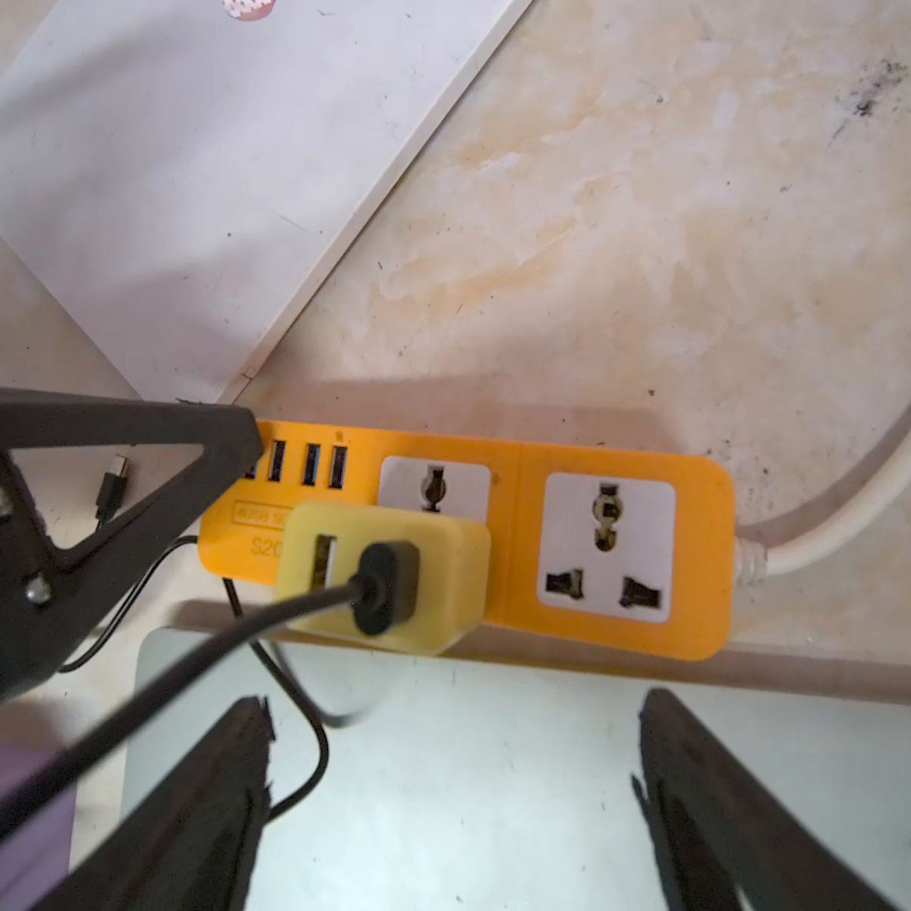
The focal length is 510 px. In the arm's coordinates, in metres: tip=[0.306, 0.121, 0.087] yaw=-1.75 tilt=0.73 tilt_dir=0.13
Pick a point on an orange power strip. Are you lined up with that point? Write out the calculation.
Orange power strip: at (509, 543)
Going straight down, the gripper lands at: (504, 676)
Error right in the picture ≈ 0.005 m
Error up in the picture ≈ 0.036 m
Picture right, in the arm's axes = (cos(yaw), sin(yaw)) = (cos(-1.75), sin(-1.75)) = (-0.178, -0.984)
Picture up, in the arm's axes = (-sin(yaw), cos(yaw)) = (0.984, -0.178)
Move = error right * picture right + error up * picture up = 0.005 * (-0.178, -0.984) + 0.036 * (0.984, -0.178) = (0.035, -0.011) m
Goal = tip + move = (0.306, 0.121) + (0.035, -0.011) = (0.341, 0.110) m
Length of the move = sqrt(0.035^2 + (-0.011)^2) = 0.037 m
Lined up (within 0.02 m)? 0.037 >= 0.02, so no
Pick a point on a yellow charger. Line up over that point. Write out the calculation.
Yellow charger: at (452, 579)
Going straight down, the gripper lands at: (504, 676)
Error right in the picture ≈ 0.000 m
Error up in the picture ≈ 0.027 m
Picture right, in the arm's axes = (cos(yaw), sin(yaw)) = (cos(-1.75), sin(-1.75)) = (-0.178, -0.984)
Picture up, in the arm's axes = (-sin(yaw), cos(yaw)) = (0.984, -0.178)
Move = error right * picture right + error up * picture up = 0.000 * (-0.178, -0.984) + 0.027 * (0.984, -0.178) = (0.027, -0.005) m
Goal = tip + move = (0.306, 0.121) + (0.027, -0.005) = (0.333, 0.116) m
Length of the move = sqrt(0.027^2 + (-0.005)^2) = 0.027 m
Lined up before moving (within 0.02 m)? 0.027 >= 0.02, so no
